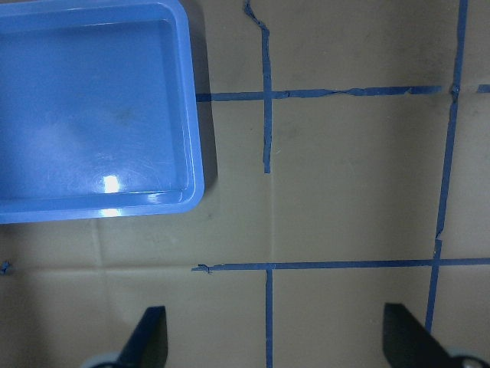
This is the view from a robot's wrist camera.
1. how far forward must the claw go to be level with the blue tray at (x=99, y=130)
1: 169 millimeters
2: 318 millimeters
2
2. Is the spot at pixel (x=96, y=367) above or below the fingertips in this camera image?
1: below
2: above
1
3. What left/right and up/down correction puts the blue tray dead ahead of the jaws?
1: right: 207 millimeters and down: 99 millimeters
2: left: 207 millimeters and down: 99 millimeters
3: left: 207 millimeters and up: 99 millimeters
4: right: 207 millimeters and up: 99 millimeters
3
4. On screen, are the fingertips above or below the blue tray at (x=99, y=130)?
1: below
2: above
1
